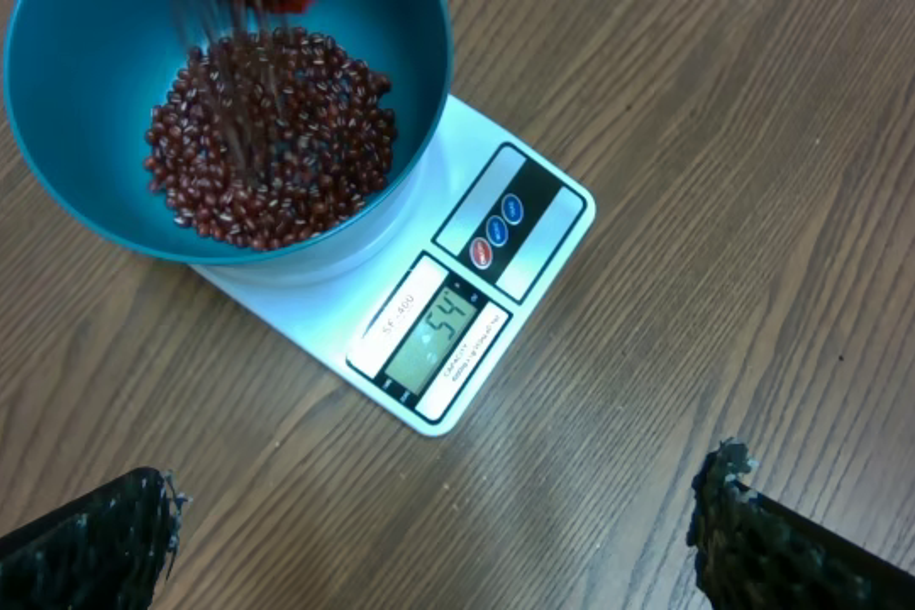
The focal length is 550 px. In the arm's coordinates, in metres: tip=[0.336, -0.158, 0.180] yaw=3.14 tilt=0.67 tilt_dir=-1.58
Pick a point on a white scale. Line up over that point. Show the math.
White scale: at (405, 299)
Spot straight below the gripper: (434, 450)
Offset right in the picture ≈ -0.014 m
Offset up in the picture ≈ 0.074 m
Picture right, in the arm's axes = (cos(yaw), sin(yaw)) = (cos(3.14), sin(3.14)) = (-1.000, 0.002)
Picture up, in the arm's axes = (-sin(yaw), cos(yaw)) = (-0.002, -1.000)
Move = offset right × picture right + offset up × picture up = -0.014 × (-1.000, 0.002) + 0.074 × (-0.002, -1.000) = (0.014, -0.074) m
New position = tip + move = (0.336, -0.158) + (0.014, -0.074) = (0.350, -0.232) m
Length of the move = √(0.014² + (-0.074)²) = 0.075 m
Lined up to begin with (within 0.02 m)? 0.075 ≥ 0.02, so no
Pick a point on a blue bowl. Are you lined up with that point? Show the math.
Blue bowl: at (92, 49)
Spot straight below the gripper: (434, 450)
Offset right in the picture ≈ -0.148 m
Offset up in the picture ≈ 0.170 m
Picture right, in the arm's axes = (cos(yaw), sin(yaw)) = (cos(3.14), sin(3.14)) = (-1.000, 0.002)
Picture up, in the arm's axes = (-sin(yaw), cos(yaw)) = (-0.002, -1.000)
Move = offset right × picture right + offset up × picture up = -0.148 × (-1.000, 0.002) + 0.170 × (-0.002, -1.000) = (0.148, -0.170) m
New position = tip + move = (0.336, -0.158) + (0.148, -0.170) = (0.484, -0.328) m
Length of the move = √(0.148² + (-0.170)²) = 0.225 m
Lined up (within 0.02 m)? 0.225 ≥ 0.02, so no
